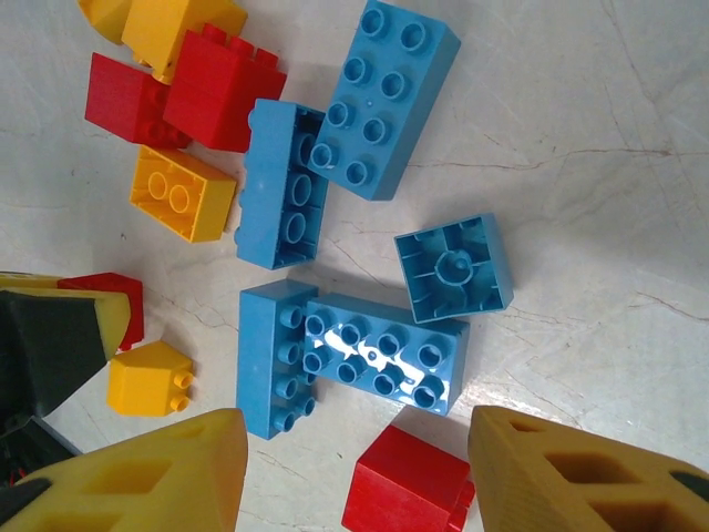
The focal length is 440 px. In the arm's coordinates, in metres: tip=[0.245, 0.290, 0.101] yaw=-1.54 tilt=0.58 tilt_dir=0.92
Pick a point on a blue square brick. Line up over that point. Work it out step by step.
Blue square brick: pixel (454, 263)
Spot straight below the gripper: (446, 346)
Offset right in the picture ≈ 0.001 m
Offset up in the picture ≈ 0.029 m
Picture right, in the arm's axes = (cos(yaw), sin(yaw)) = (cos(-1.54), sin(-1.54)) = (0.031, -1.000)
Picture up, in the arm's axes = (-sin(yaw), cos(yaw)) = (1.000, 0.031)
Move = offset right · picture right + offset up · picture up = 0.001 · (0.031, -1.000) + 0.029 · (1.000, 0.031) = (0.029, 0.000) m
New position = tip + move = (0.245, 0.290) + (0.029, 0.000) = (0.274, 0.290) m
Distance to move = √(0.029² + 0.000²) = 0.029 m
Lined up before the move (within 0.02 m)? 0.029 ≥ 0.02, so no
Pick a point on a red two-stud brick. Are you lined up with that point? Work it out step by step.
Red two-stud brick: pixel (223, 74)
Spot straight below the gripper: (446, 346)
Offset right in the picture ≈ -0.084 m
Offset up in the picture ≈ 0.103 m
Picture right, in the arm's axes = (cos(yaw), sin(yaw)) = (cos(-1.54), sin(-1.54)) = (0.031, -1.000)
Picture up, in the arm's axes = (-sin(yaw), cos(yaw)) = (1.000, 0.031)
Move = offset right · picture right + offset up · picture up = -0.084 · (0.031, -1.000) + 0.103 · (1.000, 0.031) = (0.100, 0.087) m
New position = tip + move = (0.245, 0.290) + (0.100, 0.087) = (0.345, 0.377) m
Distance to move = √(0.100² + 0.087²) = 0.133 m
Lined up (within 0.02 m)? 0.133 ≥ 0.02, so no
